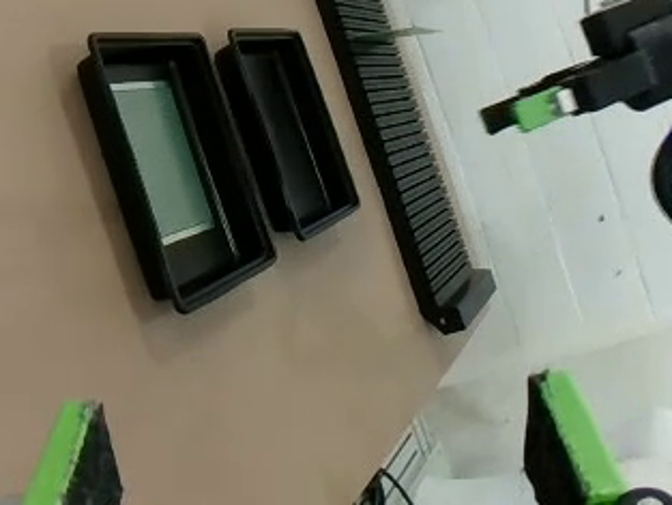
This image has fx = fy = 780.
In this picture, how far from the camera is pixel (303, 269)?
69.4 centimetres
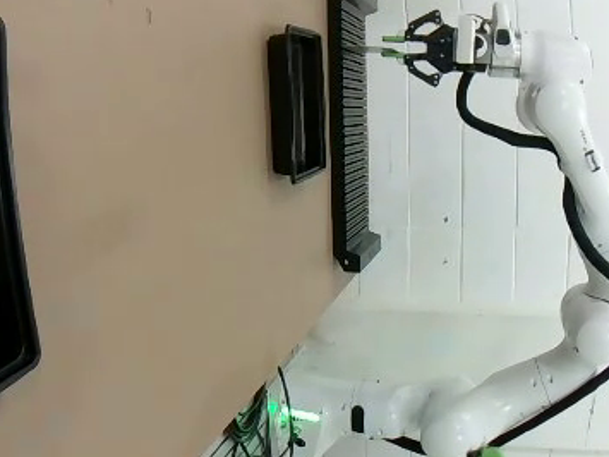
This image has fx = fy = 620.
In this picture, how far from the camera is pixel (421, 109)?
212.7 centimetres
